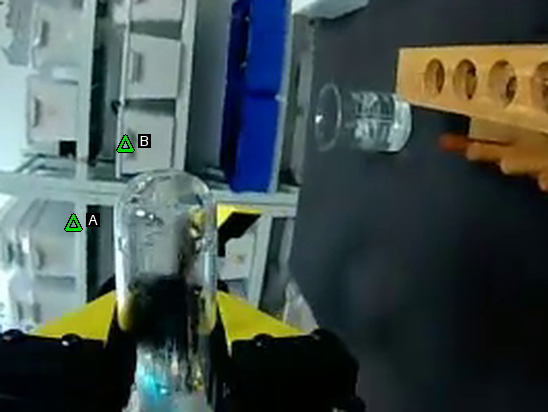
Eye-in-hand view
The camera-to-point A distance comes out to 195.2 centimeters.
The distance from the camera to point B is 168.7 centimeters.
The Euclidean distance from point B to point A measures 56.3 centimeters.
